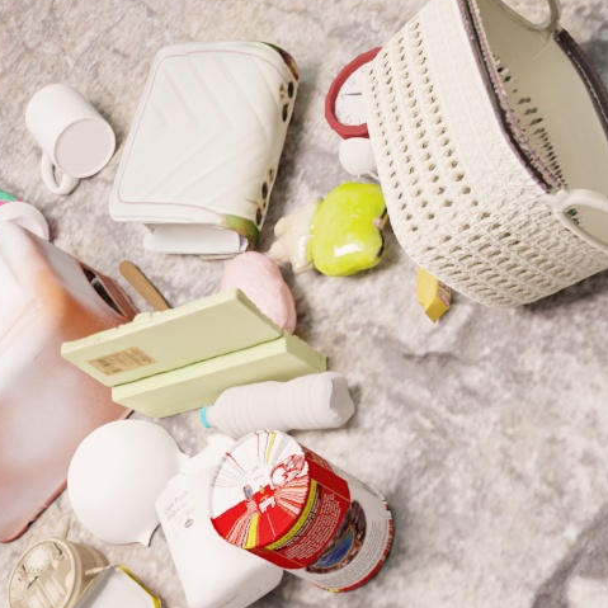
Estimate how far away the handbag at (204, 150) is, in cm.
110.9
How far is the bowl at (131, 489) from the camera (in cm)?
103.4
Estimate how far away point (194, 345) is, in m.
0.958
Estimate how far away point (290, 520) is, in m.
0.802
